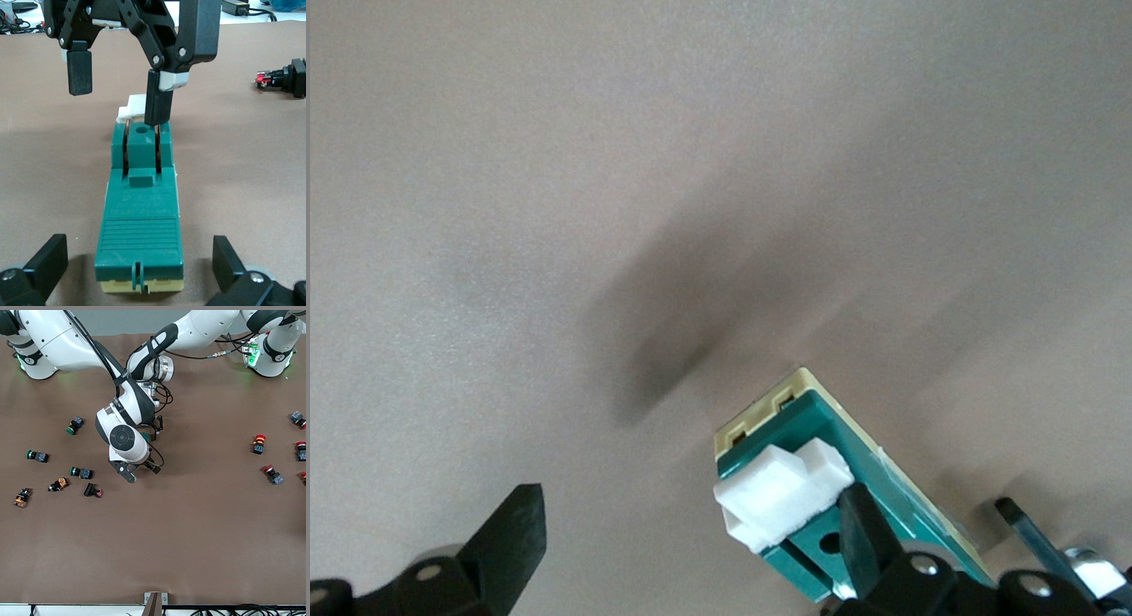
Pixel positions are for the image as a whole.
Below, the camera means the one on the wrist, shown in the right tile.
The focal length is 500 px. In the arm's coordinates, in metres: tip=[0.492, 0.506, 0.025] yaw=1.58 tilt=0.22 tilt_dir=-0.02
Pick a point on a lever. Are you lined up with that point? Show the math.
Lever: at (784, 493)
Spot straight below the gripper: (695, 443)
Gap right in the picture ≈ 0.028 m
Gap up in the picture ≈ 0.012 m (measured in the arm's xy plane; from this camera angle, the point appears below the landing spot)
Picture right, in the arm's axes = (cos(yaw), sin(yaw)) = (cos(1.58), sin(1.58)) = (-0.009, 1.000)
Picture up, in the arm's axes = (-sin(yaw), cos(yaw)) = (-1.000, -0.009)
Move = gap right × picture right + gap up × picture up = 0.028 × (-0.009, 1.000) + 0.012 × (-1.000, -0.009) = (-0.012, 0.028) m
Target = tip + move = (0.492, 0.506) + (-0.012, 0.028) = (0.480, 0.534) m
Length of the move = √((-0.012)² + 0.028²) = 0.030 m
Lined up (within 0.02 m)? 0.030 ≥ 0.02, so no
